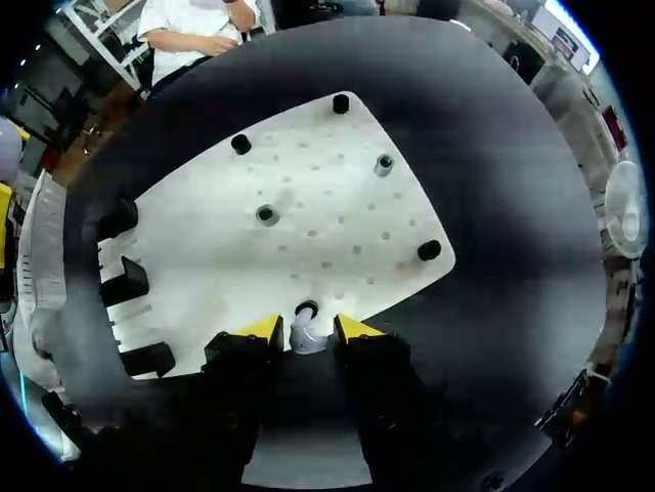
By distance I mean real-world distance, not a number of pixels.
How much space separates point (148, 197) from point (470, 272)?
0.857 ft

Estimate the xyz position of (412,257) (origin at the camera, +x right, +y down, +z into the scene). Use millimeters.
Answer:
(60, 11, 123)

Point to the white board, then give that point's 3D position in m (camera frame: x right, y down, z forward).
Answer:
(308, 205), at (-0.004, -0.021, 0.133)

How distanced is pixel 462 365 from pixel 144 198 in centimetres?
29.0

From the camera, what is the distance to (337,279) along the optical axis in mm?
124

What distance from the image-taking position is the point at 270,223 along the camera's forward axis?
0.425 ft

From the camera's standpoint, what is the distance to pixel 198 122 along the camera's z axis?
6.46 inches

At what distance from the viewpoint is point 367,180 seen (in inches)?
5.25

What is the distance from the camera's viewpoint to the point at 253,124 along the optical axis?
15.6 cm

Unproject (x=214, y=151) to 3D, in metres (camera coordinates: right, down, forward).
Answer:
(-0.079, -0.069, 0.147)

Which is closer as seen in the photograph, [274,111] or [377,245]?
[377,245]

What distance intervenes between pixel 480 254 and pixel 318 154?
0.137 meters

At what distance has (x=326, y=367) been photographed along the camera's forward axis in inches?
4.70

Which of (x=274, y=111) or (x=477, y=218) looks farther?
(x=274, y=111)

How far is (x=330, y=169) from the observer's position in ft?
0.448

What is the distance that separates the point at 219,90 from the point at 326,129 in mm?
135

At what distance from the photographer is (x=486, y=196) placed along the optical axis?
0.131 meters

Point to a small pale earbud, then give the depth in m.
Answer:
(305,336), 0.090 m

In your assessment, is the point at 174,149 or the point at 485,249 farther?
the point at 174,149
